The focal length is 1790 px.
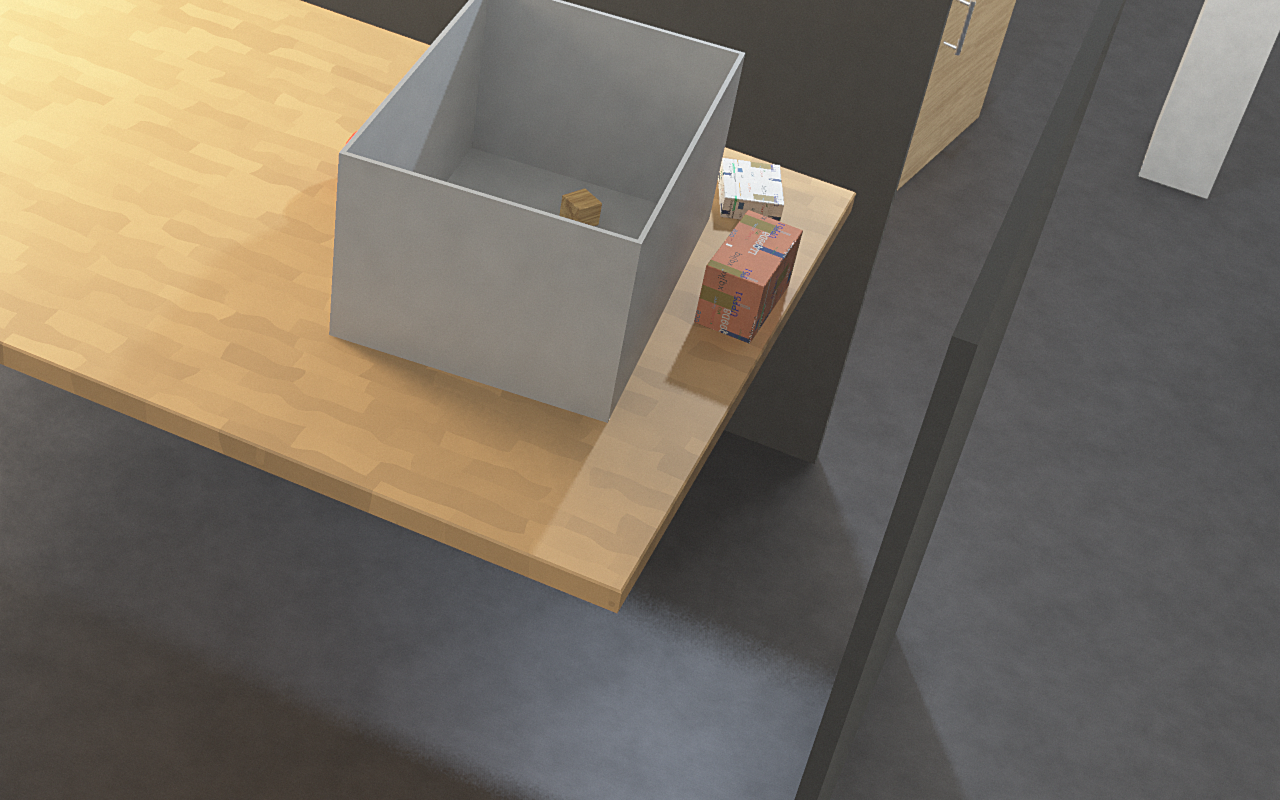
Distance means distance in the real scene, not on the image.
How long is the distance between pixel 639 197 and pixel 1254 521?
1.354m

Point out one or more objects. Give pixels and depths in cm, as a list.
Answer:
- box (750,189): 209.4 cm

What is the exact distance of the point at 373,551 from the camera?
8.359 feet

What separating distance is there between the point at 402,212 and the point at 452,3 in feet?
3.239

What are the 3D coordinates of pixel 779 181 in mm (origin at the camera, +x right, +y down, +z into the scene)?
(165, -259, 2117)

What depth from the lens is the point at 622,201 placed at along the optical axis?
6.825 feet

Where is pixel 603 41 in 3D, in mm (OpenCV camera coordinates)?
(-40, -397, 1982)

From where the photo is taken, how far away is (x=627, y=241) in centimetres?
164.5

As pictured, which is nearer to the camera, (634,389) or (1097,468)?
(634,389)

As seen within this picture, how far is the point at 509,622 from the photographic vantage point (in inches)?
97.84

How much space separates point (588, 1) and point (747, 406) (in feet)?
2.271

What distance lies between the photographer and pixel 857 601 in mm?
2621

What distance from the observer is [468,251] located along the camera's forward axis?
170.5 centimetres

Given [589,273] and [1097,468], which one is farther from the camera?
[1097,468]

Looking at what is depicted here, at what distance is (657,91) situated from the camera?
6.561ft

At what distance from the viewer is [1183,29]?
4.237 meters

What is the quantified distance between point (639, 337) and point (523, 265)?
0.177 m

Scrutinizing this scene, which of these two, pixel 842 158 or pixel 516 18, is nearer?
pixel 516 18
